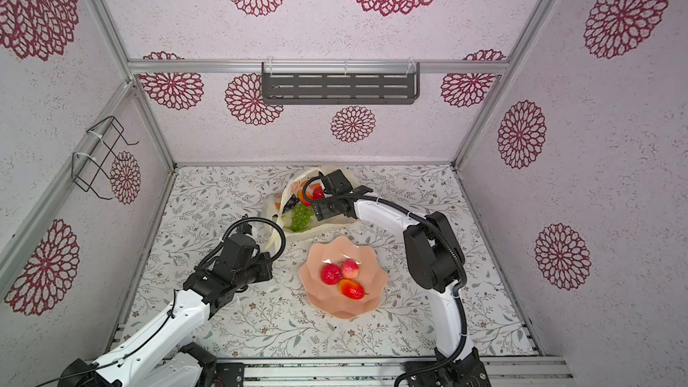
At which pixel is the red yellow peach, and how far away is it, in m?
(351, 269), 0.885 m
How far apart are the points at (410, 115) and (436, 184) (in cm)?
28.8
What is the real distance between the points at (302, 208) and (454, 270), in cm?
56.5
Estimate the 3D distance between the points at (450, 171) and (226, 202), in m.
0.893
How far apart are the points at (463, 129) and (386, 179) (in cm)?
34.3
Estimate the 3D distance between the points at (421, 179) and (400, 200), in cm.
14.7
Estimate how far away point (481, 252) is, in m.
0.992
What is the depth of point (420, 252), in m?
0.562
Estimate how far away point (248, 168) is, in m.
1.225
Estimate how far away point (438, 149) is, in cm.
124.0
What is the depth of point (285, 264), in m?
0.964
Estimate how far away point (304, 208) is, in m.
1.078
